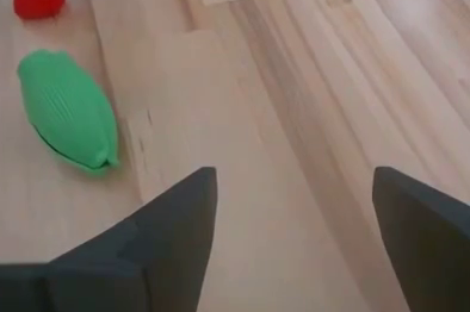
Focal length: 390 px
Measured from the fingertips, the bumpy green pod is 18.4 cm away.
